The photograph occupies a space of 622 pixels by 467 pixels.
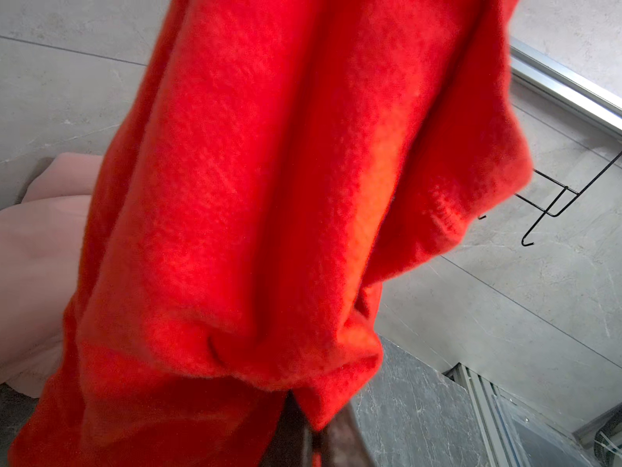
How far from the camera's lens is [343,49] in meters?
0.055

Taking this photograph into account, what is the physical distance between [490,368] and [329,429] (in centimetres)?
65.4

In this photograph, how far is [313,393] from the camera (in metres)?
0.065

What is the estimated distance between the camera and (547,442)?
0.496m

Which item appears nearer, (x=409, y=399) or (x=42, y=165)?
(x=42, y=165)

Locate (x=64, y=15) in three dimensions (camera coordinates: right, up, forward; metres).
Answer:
(-0.291, 0.240, 0.306)

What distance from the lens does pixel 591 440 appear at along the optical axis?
20.68 inches

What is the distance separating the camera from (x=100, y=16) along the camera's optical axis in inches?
13.27

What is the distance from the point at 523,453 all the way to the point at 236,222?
2.124ft

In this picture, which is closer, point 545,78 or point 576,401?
point 545,78

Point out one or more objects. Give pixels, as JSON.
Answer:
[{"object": "red fabric", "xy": [268, 202]}]

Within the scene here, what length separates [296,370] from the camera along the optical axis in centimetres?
6.4

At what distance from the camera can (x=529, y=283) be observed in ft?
1.542

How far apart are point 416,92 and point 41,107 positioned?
18.59 inches

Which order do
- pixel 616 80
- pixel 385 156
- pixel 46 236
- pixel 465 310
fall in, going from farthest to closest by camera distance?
pixel 465 310 → pixel 616 80 → pixel 46 236 → pixel 385 156

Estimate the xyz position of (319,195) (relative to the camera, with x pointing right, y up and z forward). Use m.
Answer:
(0.002, 0.008, 0.060)

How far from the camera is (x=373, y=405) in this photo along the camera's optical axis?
398mm

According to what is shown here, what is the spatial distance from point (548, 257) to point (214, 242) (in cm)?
58.3
